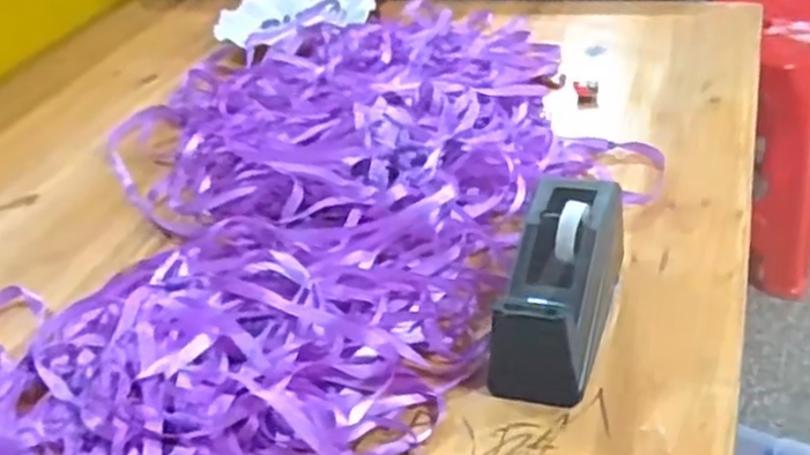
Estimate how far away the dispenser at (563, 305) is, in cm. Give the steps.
Edge pixels: (597, 180), (523, 403)
Actual size ≈ 15.1 cm
Size in the image = √((597 - 523)² + (403 - 180)²) = 235 px
Focal length ≈ 820 px
Distance from the camera = focal length · actual size / size in the image = 820 · 15.1 / 235 = 52.7 cm
